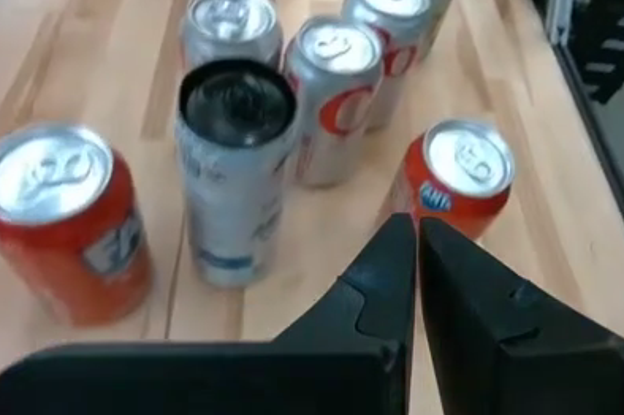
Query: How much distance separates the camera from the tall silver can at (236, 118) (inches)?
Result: Maybe 9.0 in.
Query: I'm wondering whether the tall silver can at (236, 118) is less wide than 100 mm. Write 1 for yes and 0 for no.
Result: 1
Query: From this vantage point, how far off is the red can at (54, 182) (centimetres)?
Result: About 22.7 cm from the camera.
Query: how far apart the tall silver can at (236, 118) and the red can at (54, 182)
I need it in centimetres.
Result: They're about 8.6 cm apart.
